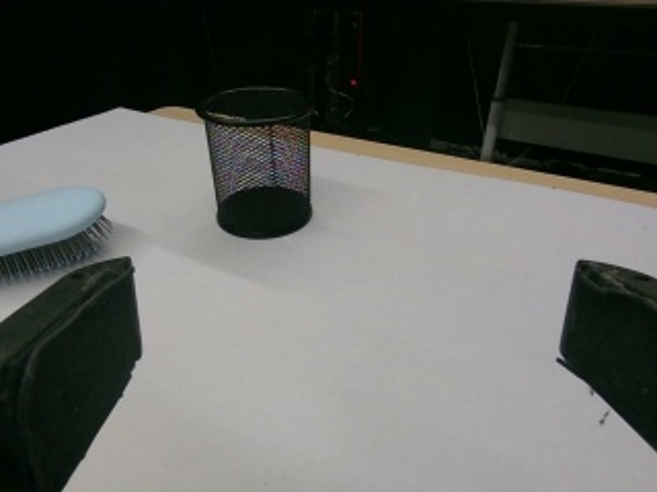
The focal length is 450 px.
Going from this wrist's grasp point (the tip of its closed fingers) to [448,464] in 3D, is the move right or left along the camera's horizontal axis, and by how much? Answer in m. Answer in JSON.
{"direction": "right", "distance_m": 0.050}

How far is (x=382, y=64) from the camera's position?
1875mm

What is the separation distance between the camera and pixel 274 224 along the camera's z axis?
1.162ft

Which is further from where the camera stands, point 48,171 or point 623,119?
point 623,119

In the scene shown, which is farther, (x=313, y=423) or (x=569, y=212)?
(x=569, y=212)

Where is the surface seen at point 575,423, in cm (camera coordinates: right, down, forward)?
(12.0, 8.6, 22.1)

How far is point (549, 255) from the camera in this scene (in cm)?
34.0

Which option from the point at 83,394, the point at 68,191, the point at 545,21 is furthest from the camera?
the point at 545,21

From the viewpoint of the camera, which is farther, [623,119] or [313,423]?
[623,119]

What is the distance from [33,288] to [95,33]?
1333mm

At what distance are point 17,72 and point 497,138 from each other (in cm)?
158.9

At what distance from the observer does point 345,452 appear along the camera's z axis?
0.206m

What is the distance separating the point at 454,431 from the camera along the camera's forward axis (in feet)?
0.711

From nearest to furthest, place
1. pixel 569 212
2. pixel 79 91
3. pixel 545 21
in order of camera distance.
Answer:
pixel 569 212
pixel 545 21
pixel 79 91

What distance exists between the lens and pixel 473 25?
1683mm

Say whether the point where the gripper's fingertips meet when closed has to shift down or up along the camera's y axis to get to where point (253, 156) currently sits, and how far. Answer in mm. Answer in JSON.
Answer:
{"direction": "up", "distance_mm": 70}

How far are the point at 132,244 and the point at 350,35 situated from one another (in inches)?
69.25

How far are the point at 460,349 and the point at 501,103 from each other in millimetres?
1531

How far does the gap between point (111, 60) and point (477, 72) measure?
4.374 feet

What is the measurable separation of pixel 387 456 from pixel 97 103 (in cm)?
155.0

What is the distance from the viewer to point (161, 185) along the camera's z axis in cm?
44.0

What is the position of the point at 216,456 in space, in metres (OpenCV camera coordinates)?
(-0.052, 0.097, 0.203)

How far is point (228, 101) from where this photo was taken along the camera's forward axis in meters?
0.357

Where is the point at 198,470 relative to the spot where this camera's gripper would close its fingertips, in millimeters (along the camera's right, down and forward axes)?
(-62, 95, 84)

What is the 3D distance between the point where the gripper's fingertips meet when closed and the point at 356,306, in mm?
181

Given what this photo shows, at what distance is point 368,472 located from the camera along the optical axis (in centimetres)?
19.8

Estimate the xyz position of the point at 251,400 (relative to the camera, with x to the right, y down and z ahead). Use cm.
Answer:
(-4.0, 8.0, 22.9)
